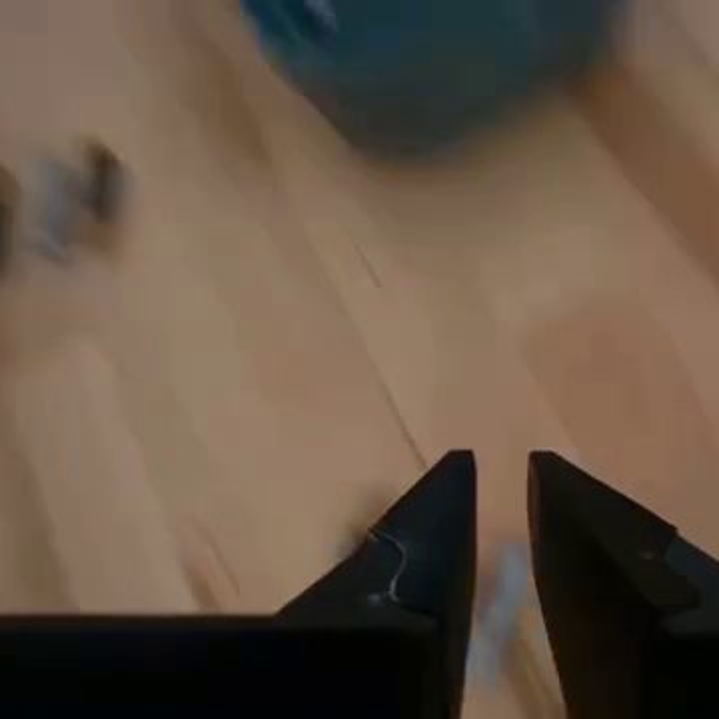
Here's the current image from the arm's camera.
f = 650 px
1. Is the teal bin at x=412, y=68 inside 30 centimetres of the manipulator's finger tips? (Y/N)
Y
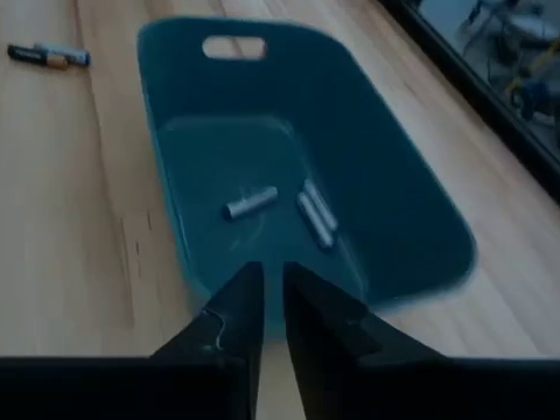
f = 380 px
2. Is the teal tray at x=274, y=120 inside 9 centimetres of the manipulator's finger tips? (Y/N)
N
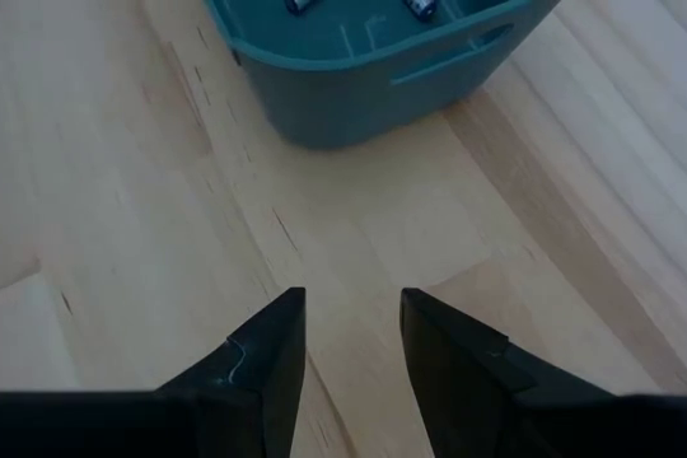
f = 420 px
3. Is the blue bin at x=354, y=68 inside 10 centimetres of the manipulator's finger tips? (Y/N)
Y
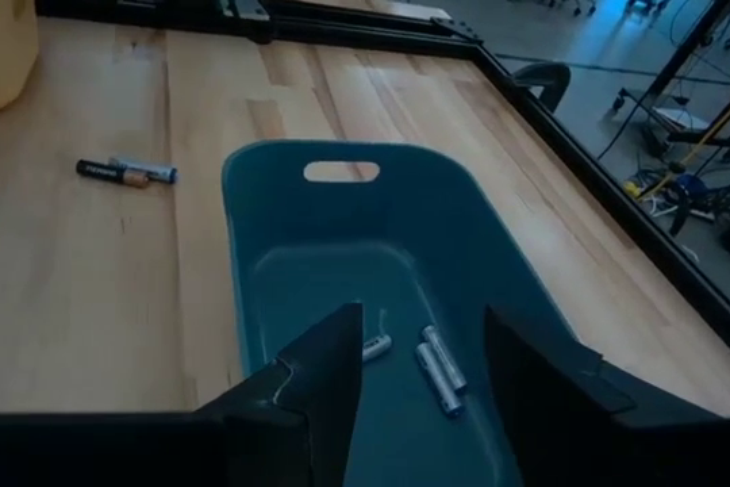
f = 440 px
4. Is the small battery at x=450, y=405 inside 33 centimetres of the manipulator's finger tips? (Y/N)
Y
